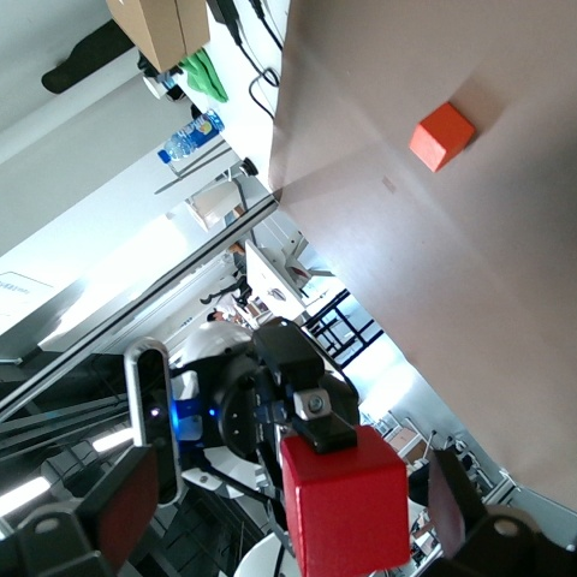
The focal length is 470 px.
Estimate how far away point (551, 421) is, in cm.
91.0
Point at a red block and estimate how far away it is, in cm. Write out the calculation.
Pixel: (345, 495)
Edge pixels: (287, 509), (406, 496)
Apparent size = √((406 - 287)² + (509 - 496)²) = 120 px
Actual size ≈ 4.7 cm
Depth = focal length × actual size / apparent size = 470 × 4.7 / 120 = 18.4 cm
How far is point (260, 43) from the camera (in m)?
0.823
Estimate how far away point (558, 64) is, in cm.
39.9
